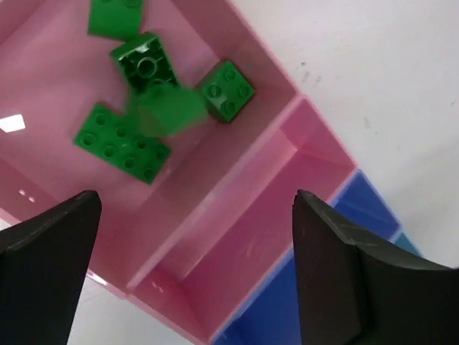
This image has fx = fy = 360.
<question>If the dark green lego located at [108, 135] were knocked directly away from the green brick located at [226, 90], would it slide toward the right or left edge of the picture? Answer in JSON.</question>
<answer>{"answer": "left"}</answer>
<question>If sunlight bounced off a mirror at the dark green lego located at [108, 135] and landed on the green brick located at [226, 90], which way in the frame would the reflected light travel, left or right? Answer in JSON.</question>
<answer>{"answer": "right"}</answer>
